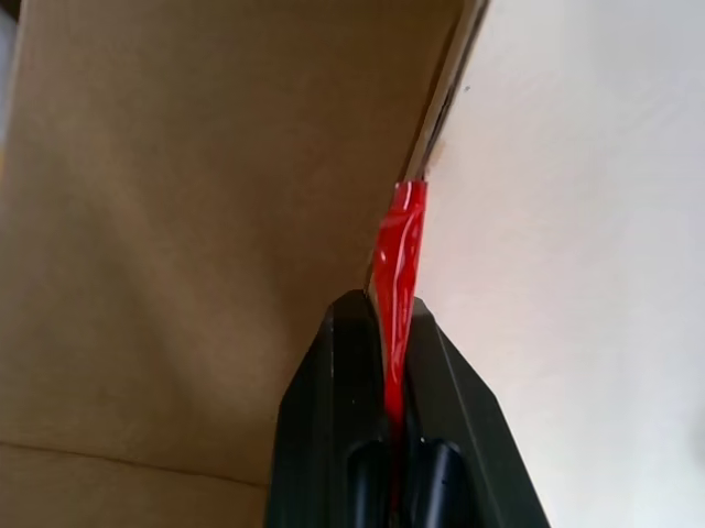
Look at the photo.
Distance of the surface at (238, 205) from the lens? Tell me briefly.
I'd estimate 13.6 centimetres.
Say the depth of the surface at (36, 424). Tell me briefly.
Close to 14.9 centimetres.
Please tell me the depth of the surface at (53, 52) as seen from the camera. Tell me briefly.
12.1 centimetres, roughly.
